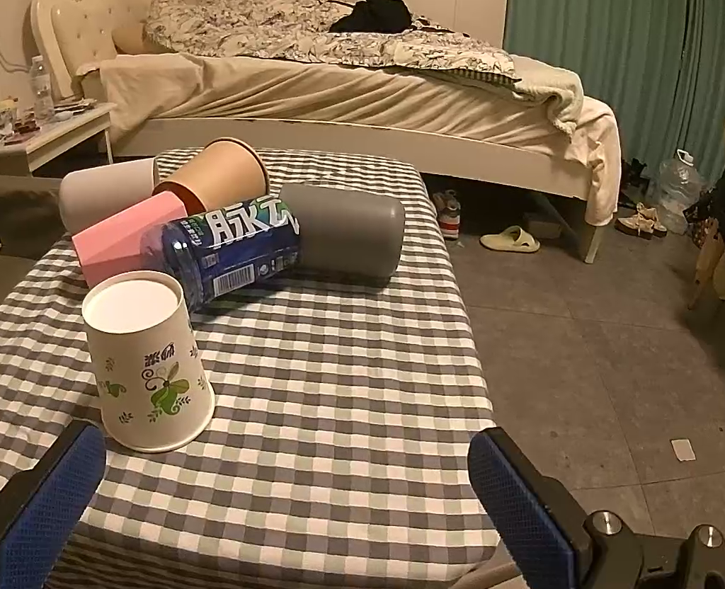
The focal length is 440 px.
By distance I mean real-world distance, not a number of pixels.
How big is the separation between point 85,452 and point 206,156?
34.7cm

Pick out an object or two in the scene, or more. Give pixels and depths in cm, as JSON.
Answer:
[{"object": "blue bottle", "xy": [229, 250], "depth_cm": 29.1}, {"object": "dark grey cup", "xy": [346, 239], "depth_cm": 34.0}]

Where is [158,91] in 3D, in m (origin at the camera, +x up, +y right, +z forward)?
(0.696, -0.663, 1.243)

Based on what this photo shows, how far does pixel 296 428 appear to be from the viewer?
0.24 m

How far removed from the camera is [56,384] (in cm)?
23.1

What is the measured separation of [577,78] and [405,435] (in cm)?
151.5

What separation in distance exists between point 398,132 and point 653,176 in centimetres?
254.2

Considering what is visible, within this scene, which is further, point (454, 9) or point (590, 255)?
point (454, 9)

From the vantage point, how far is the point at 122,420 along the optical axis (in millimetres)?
198

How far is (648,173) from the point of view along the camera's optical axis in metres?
2.73

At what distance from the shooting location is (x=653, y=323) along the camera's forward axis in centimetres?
131.6

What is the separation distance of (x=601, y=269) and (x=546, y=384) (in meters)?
0.80

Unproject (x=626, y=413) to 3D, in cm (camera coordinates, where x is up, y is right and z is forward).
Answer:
(-30.0, 70.6, 96.3)

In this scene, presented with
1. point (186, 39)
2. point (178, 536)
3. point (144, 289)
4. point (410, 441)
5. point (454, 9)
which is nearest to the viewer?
point (178, 536)

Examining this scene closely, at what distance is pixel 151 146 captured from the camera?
4.346ft

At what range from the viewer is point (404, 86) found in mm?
1264

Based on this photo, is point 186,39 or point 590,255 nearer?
point 186,39

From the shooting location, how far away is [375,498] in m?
0.21
